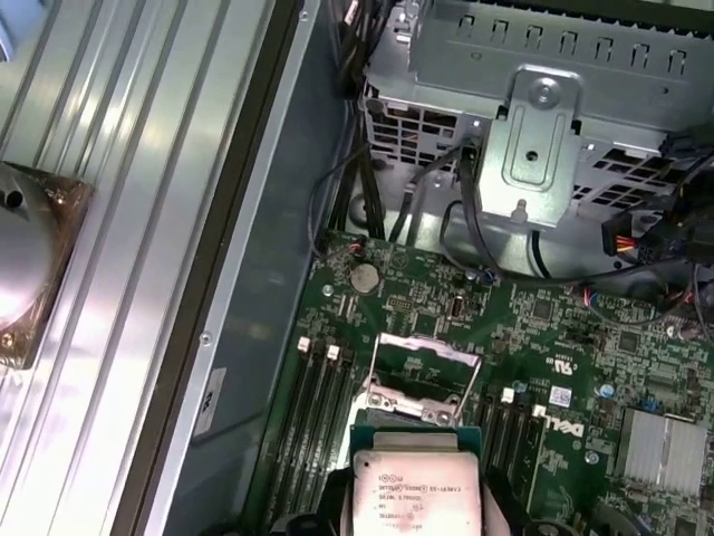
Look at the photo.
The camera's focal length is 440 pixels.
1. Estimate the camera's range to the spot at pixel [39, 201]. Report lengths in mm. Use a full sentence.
Seen from the camera, the spot at pixel [39, 201] lies at a depth of 315 millimeters.
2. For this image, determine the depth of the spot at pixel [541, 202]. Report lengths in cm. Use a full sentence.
The spot at pixel [541, 202] appears at a camera distance of 21 centimeters.
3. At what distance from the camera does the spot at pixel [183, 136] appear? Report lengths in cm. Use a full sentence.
The spot at pixel [183, 136] appears at a camera distance of 35 centimeters.
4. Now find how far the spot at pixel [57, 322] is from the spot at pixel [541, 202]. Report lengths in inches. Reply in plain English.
Straight-line distance, the spot at pixel [541, 202] to the spot at pixel [57, 322]: 14 inches.
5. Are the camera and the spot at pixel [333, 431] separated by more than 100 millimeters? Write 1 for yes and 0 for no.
1
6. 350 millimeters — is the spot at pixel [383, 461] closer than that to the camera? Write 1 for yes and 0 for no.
1
